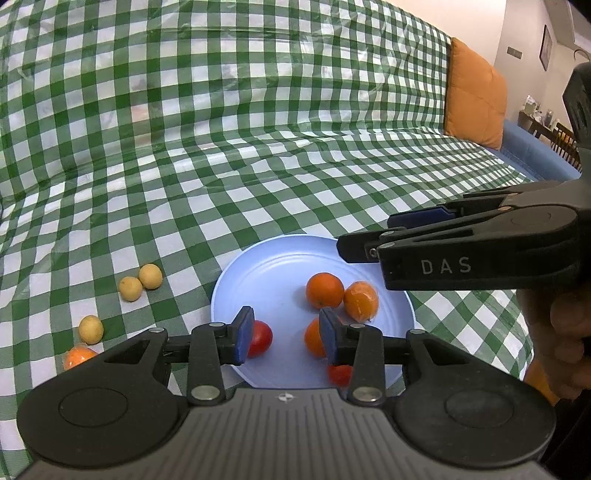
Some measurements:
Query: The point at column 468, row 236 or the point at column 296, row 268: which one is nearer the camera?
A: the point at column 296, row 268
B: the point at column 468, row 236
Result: B
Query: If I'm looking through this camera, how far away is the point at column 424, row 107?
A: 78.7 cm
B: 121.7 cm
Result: A
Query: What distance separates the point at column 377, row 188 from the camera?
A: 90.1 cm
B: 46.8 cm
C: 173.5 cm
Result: B
